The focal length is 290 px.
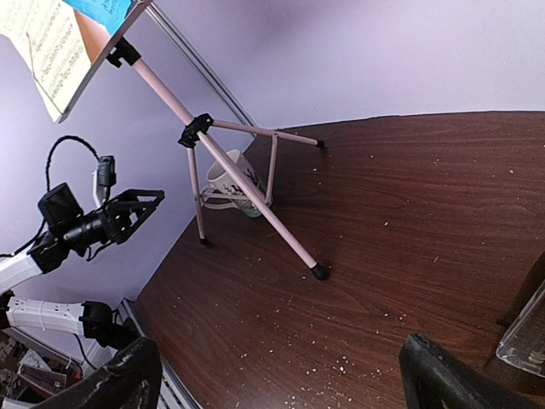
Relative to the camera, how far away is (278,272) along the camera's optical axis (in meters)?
0.506

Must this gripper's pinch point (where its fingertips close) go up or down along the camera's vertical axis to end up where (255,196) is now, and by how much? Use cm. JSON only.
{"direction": "up", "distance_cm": 6.4}

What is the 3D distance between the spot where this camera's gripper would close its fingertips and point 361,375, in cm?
28.4

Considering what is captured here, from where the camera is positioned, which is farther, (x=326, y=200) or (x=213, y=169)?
(x=213, y=169)

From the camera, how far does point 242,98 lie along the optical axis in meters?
0.916

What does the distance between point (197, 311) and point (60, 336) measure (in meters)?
0.537

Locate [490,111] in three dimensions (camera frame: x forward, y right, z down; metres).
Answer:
(0.437, 0.415, -0.177)

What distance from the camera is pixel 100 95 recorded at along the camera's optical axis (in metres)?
0.682

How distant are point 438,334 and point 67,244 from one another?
1.983ft

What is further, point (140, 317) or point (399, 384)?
point (140, 317)

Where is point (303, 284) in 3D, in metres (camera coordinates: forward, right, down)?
(0.457, 0.044, 0.133)

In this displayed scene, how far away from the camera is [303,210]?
578 millimetres

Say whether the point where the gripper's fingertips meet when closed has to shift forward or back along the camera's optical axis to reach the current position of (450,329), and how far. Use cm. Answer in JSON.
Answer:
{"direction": "forward", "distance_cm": 18.3}

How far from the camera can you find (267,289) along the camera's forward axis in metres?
0.494

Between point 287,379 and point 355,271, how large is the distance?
0.188 metres

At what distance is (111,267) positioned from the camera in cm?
75.4

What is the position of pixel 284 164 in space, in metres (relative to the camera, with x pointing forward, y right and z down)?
(0.740, 0.022, -0.096)

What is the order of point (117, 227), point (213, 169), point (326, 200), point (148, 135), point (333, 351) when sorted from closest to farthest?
point (333, 351)
point (117, 227)
point (326, 200)
point (213, 169)
point (148, 135)

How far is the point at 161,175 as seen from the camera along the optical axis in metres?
0.836

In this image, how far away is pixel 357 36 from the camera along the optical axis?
50.5cm

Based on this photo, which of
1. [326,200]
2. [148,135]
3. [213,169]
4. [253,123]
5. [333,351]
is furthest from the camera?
[253,123]

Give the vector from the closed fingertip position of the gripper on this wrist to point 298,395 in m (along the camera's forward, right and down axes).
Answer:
(0.236, 0.028, 0.204)

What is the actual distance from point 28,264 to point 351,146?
722mm

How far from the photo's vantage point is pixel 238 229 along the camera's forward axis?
2.187 ft

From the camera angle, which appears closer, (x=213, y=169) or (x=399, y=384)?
(x=399, y=384)

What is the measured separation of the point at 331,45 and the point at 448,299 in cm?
53.8

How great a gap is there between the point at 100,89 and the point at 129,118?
4.86 inches
